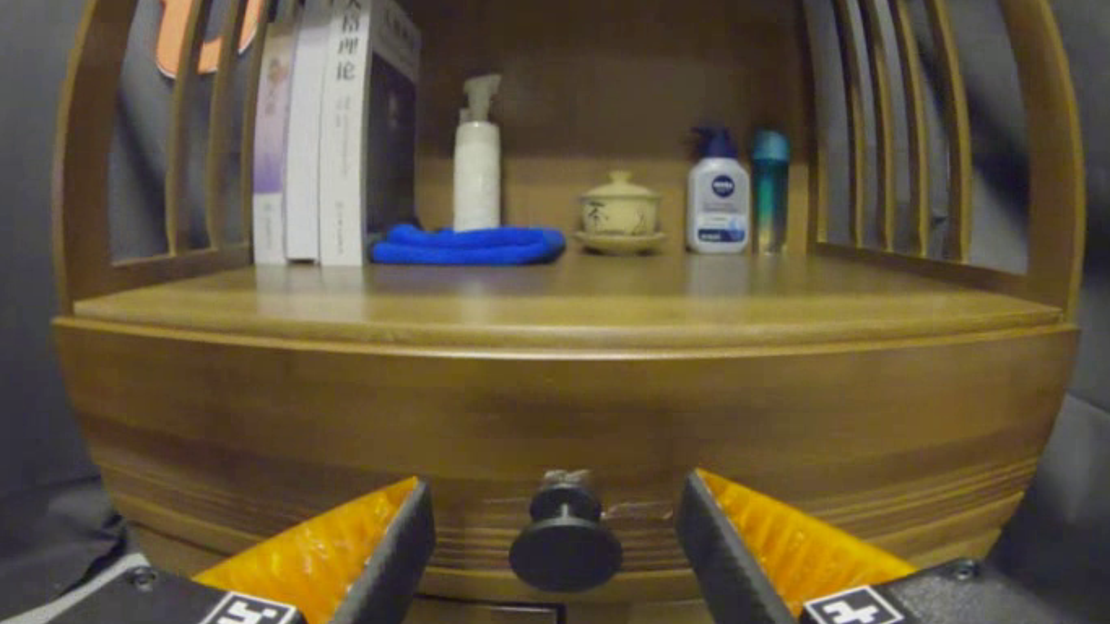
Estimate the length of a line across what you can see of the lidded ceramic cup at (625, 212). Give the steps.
Physical span ≈ 7.0 cm
Endpoints: (581, 212), (660, 212)
Apparent span = 660 − 581 = 79 px
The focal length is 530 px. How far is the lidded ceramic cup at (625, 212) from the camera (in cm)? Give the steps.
Depth = focal length × physical span / apparent span = 530 × 7.0 / 79 = 47.0 cm
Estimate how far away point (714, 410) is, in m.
0.176
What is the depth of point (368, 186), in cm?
38.7
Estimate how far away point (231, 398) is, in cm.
17.8
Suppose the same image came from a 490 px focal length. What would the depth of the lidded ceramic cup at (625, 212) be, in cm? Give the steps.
Depth = focal length × physical span / apparent span = 490 × 7.0 / 79 = 43.4 cm
